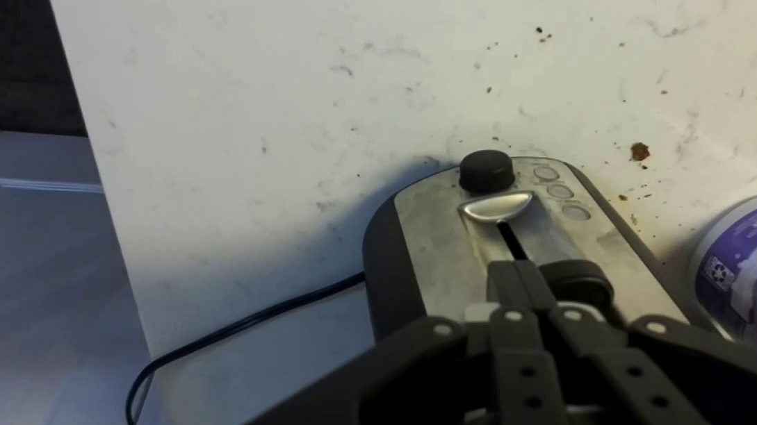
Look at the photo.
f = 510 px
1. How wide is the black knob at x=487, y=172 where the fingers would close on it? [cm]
2.8
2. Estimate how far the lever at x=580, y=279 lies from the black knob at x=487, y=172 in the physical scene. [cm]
7.9
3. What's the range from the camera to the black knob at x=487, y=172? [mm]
256
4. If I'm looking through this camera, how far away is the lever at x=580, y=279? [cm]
20.3
